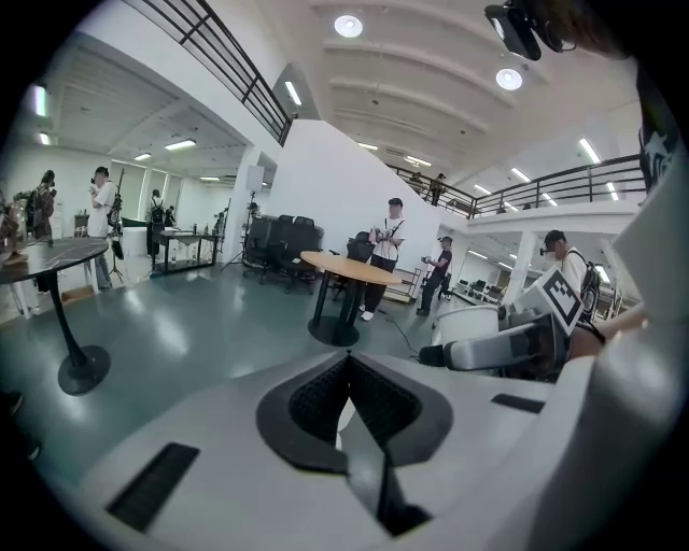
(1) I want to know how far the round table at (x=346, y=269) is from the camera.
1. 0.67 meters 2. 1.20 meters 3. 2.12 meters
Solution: 2
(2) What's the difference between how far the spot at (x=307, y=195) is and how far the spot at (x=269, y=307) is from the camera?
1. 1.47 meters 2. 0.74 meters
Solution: 1
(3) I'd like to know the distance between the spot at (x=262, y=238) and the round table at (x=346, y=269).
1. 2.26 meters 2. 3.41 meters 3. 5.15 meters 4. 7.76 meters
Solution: 1
